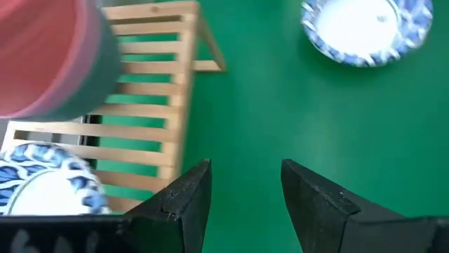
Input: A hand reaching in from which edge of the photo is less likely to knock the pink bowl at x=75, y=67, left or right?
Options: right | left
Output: right
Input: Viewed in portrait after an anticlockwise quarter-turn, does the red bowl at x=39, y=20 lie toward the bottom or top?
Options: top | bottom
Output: bottom
